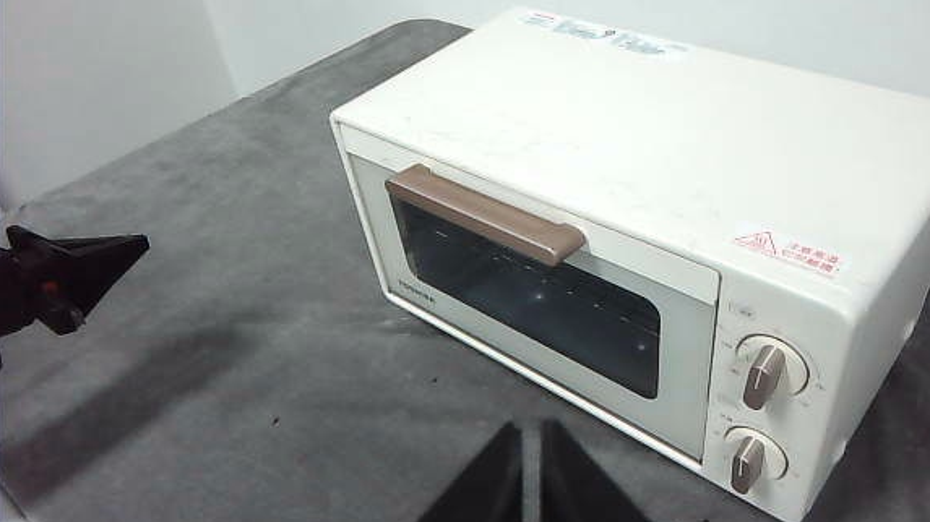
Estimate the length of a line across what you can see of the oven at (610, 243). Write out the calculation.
Physical size ≈ 27.0 cm
Opposite edges: (533, 381), (719, 52)
Size in the image = sqrt((719 - 533)^2 + (381 - 52)^2) = 378 px
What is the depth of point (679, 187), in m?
0.402
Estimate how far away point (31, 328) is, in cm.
66.9
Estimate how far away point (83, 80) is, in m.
1.380
